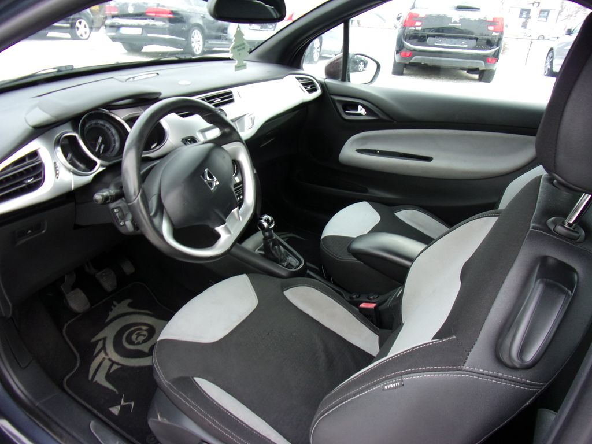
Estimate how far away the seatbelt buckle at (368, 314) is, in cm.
113.5
